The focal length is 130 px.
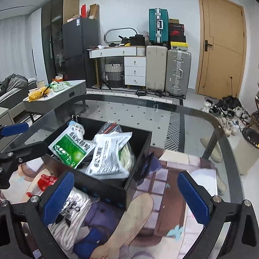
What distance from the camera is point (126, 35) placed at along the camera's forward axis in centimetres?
179.0

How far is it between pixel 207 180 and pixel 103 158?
210 millimetres

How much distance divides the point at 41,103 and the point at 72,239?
44.70 inches

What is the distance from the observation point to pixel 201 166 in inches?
9.35

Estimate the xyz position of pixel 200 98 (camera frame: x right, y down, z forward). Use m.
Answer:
(1.221, -0.548, 1.883)

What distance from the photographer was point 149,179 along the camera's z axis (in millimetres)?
220

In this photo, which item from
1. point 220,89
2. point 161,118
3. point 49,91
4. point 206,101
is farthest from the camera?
point 220,89

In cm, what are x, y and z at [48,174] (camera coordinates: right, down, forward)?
(-17.2, 9.3, 21.5)

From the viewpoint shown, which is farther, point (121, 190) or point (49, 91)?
point (49, 91)

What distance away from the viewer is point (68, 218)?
5.22 inches

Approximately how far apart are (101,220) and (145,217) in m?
0.07

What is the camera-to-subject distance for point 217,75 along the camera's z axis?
1.72 metres

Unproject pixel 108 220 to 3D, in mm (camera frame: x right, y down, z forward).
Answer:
(-32, 138, 154)

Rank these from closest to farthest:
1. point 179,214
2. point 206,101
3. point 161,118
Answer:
1. point 179,214
2. point 161,118
3. point 206,101

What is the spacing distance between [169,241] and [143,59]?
197.9 cm

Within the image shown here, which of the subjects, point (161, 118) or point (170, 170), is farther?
point (161, 118)

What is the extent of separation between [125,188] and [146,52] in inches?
74.62

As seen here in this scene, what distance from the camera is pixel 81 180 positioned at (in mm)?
158

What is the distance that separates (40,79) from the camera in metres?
2.46

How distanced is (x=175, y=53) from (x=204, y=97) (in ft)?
3.34

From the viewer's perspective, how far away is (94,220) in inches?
5.97

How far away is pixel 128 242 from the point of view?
12.4 cm

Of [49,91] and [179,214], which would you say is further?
[49,91]
